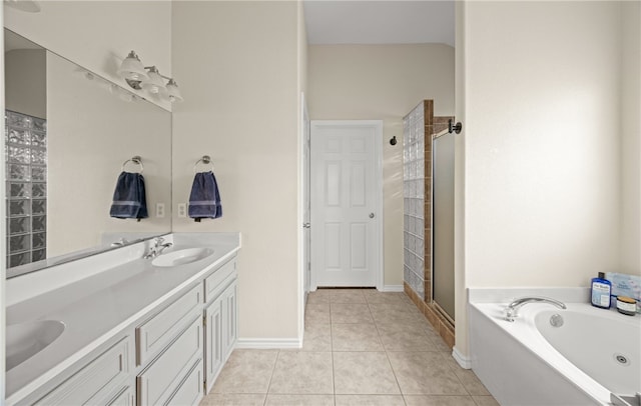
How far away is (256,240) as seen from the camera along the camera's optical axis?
2.21 m

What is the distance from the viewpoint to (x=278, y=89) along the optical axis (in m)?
2.20

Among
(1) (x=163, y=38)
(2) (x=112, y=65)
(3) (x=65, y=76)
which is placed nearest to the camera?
(3) (x=65, y=76)

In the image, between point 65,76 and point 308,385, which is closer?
point 65,76

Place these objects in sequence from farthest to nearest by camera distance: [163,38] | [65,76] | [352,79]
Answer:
[352,79] > [163,38] > [65,76]

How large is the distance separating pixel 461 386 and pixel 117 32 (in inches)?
119

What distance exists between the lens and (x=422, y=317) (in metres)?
2.79

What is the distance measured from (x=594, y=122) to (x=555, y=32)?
0.67 meters

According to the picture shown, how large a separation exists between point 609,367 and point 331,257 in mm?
2465

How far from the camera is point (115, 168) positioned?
167 centimetres

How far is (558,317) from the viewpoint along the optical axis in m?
1.83

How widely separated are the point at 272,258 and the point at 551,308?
6.20 ft

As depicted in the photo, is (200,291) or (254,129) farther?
(254,129)

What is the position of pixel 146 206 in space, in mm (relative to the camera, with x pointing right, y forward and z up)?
(-1168, 1950, -24)

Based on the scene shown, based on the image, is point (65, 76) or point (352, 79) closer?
point (65, 76)

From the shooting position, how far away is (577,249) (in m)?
2.00

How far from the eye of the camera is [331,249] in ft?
11.7

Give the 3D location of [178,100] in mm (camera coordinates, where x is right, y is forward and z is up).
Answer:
(-1026, 2102, 743)

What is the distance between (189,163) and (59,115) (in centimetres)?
91

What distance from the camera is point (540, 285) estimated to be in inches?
78.8

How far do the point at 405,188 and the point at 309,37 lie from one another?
6.78 feet

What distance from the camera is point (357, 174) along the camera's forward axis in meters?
3.53

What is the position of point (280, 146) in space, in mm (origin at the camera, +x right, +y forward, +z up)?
(-299, 2193, 428)
